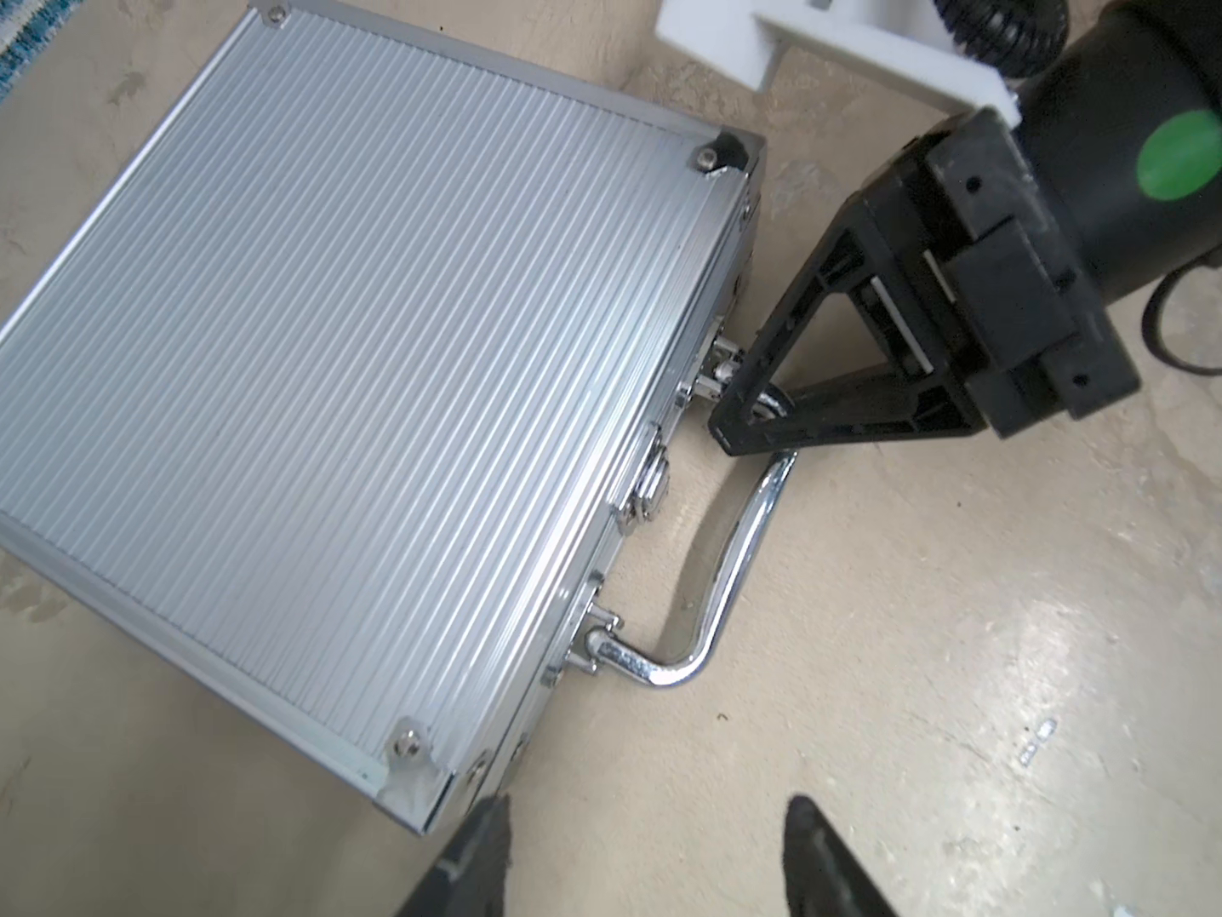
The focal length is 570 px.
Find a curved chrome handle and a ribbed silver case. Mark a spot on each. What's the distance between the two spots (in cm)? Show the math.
Curved chrome handle: pixel (607, 650), depth: about 18.8 cm
Ribbed silver case: pixel (317, 406), depth: about 16.7 cm
Gap across the image: about 11.0 cm
Depth gap = 18.8 - 16.7 = 2.1 cm
Distance = sqrt(gap across the image^2 + depth gap^2) = sqrt(11.0^2 + 2.1^2) = 11.2 cm
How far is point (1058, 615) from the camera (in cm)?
19.0
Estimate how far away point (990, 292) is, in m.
0.118
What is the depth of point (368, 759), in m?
0.140
